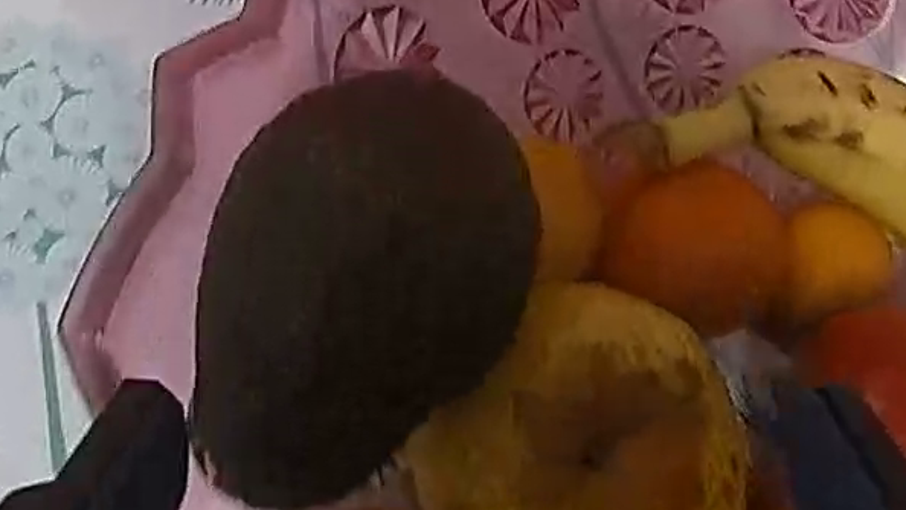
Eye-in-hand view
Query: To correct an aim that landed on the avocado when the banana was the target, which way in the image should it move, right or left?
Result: Right
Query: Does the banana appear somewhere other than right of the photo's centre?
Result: No
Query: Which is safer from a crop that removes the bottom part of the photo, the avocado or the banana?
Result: The banana
